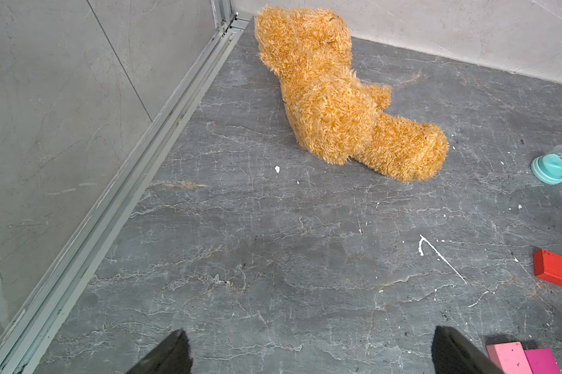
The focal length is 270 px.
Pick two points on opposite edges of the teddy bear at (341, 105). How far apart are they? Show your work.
True size: about 23.8 cm
Edges: (259, 13), (409, 181)
Size in the image = sqrt((409 - 259)^2 + (181 - 13)^2) = 225 px
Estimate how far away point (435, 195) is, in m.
0.358
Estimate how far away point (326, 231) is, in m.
0.322
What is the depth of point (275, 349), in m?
0.260
